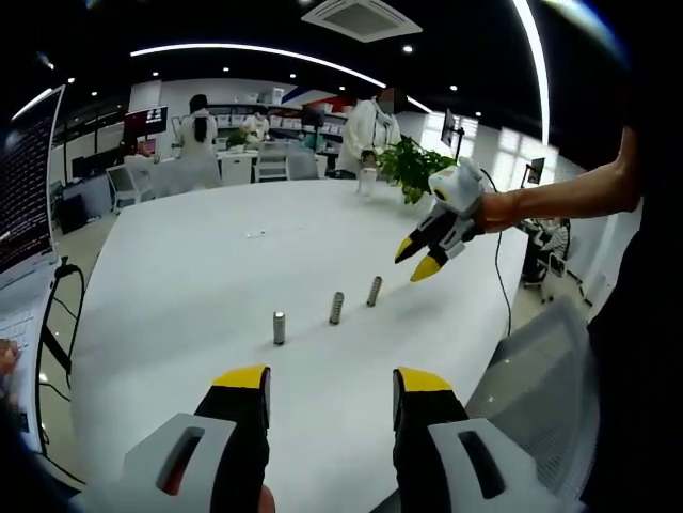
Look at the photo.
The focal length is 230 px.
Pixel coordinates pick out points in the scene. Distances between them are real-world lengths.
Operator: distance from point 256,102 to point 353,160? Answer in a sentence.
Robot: It comes to 4.560 m.
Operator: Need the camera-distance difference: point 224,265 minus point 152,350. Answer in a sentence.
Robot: It's 0.202 m farther away.
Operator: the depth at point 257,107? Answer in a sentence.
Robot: That's 4.223 m.
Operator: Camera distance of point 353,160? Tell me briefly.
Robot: 1.597 m, roughly.
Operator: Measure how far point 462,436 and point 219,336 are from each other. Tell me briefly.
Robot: 0.315 m or so.
